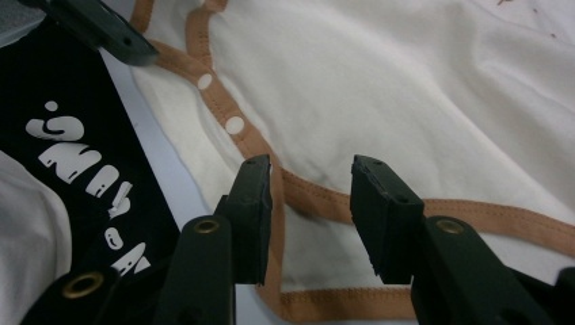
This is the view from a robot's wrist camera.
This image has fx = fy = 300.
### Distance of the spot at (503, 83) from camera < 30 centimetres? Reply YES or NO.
YES

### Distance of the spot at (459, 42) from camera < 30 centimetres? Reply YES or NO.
YES

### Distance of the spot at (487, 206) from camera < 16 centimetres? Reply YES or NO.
YES

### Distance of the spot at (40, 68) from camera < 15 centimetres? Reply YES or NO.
NO

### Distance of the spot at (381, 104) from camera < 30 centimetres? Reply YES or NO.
YES

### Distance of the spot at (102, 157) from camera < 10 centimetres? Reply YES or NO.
NO

